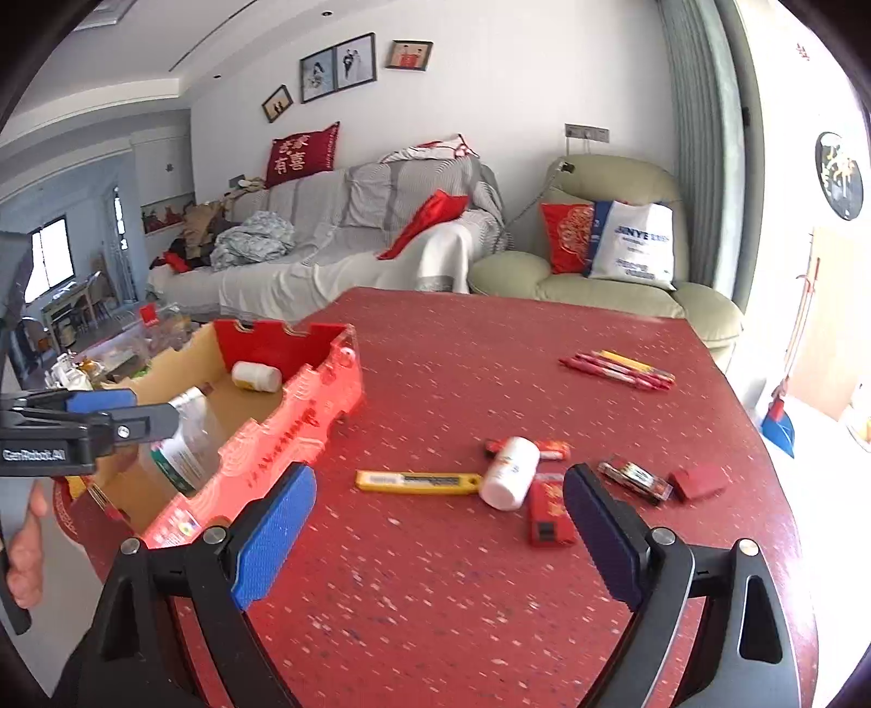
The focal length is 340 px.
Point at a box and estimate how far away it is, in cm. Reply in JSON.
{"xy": [273, 431], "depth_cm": 23.3}
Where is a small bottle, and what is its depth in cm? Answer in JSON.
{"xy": [185, 458], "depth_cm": 22.1}
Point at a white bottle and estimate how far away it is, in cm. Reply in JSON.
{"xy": [506, 482], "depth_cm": 23.3}
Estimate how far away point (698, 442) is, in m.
0.28
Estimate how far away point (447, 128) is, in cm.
164.7
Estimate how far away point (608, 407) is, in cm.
34.9
